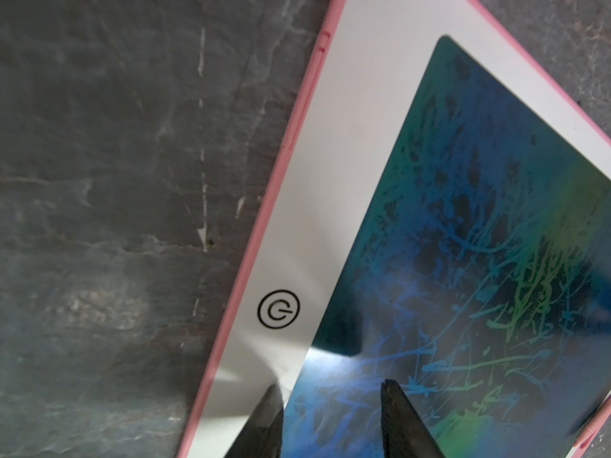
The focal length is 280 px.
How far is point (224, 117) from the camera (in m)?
0.068
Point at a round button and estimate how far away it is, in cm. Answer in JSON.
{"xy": [277, 311], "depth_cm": 8.7}
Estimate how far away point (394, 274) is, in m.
0.098
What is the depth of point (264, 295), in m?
0.084
